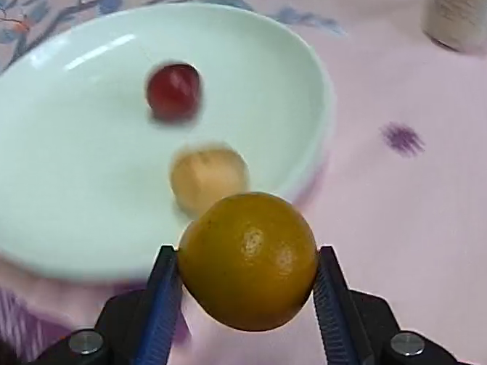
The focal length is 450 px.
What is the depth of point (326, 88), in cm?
27.1
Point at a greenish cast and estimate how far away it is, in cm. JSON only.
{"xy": [249, 260], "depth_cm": 10.4}
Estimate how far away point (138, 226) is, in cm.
24.6
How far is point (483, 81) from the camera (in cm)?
32.5
